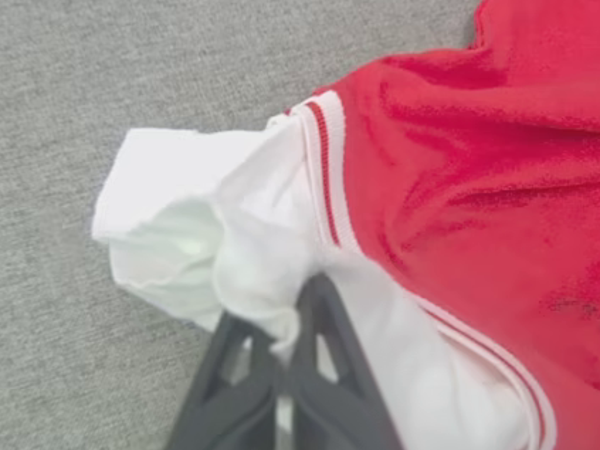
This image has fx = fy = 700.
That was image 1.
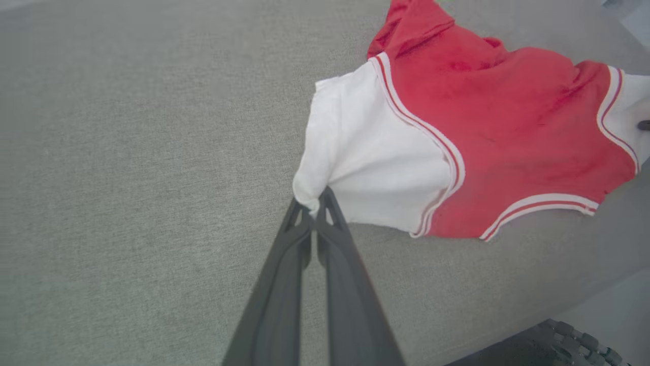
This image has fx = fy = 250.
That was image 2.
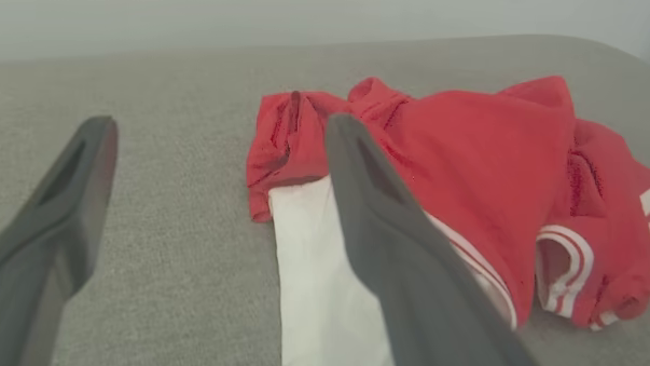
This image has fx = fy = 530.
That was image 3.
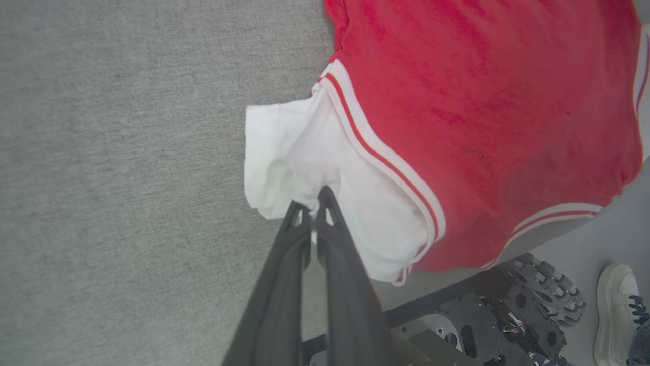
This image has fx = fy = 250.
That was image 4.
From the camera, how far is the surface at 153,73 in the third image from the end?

About 24.5 cm.

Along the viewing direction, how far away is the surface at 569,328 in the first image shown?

About 20.6 cm.

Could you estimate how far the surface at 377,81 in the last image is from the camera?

About 15.1 cm.

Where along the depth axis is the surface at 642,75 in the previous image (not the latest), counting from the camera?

About 60.7 cm.

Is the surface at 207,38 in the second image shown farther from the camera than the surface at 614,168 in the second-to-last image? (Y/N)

N.

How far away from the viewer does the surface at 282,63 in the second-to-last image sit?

About 46.3 cm.

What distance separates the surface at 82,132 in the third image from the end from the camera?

About 21.5 cm.

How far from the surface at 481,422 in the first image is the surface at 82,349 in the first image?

About 10.8 cm.

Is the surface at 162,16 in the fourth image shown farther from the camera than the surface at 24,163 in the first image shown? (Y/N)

N.

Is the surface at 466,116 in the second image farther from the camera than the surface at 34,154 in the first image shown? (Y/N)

Y.

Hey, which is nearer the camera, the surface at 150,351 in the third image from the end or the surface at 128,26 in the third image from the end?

The surface at 150,351 in the third image from the end.

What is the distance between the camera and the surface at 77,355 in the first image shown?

About 18.8 cm.

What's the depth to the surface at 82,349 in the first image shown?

About 18.9 cm.

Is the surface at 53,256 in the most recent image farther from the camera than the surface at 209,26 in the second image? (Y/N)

N.

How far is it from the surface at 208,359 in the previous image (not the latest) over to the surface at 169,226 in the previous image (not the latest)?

About 7.7 cm.

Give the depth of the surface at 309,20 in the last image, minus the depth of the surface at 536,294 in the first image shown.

-5.7 cm.

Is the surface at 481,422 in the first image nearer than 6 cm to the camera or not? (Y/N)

N.

